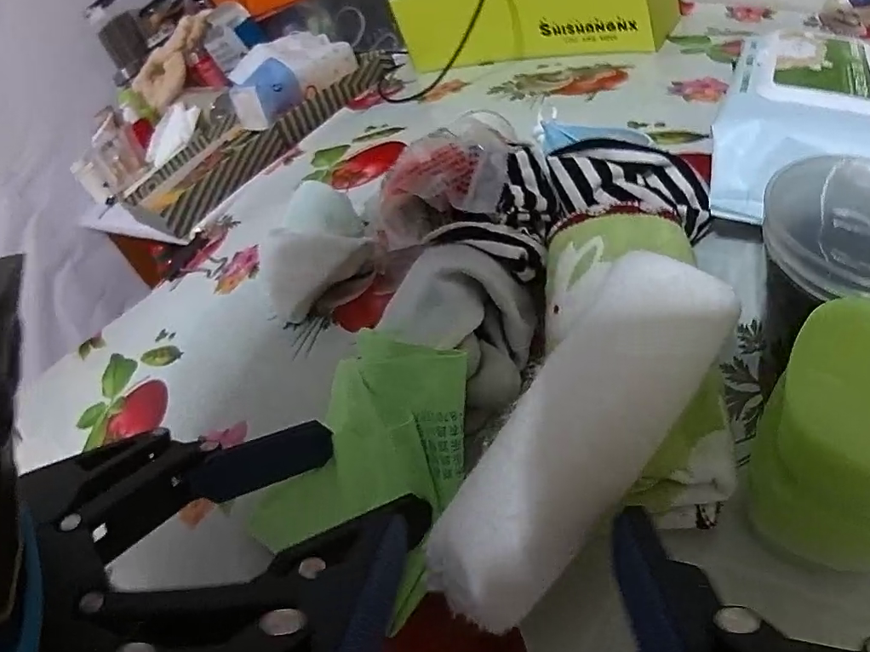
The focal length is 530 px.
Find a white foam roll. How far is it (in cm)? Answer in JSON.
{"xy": [626, 372], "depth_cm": 11.5}
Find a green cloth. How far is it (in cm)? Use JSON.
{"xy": [394, 414], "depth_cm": 16.1}
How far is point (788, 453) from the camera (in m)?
0.10
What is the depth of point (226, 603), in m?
0.08
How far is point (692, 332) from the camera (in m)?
0.11
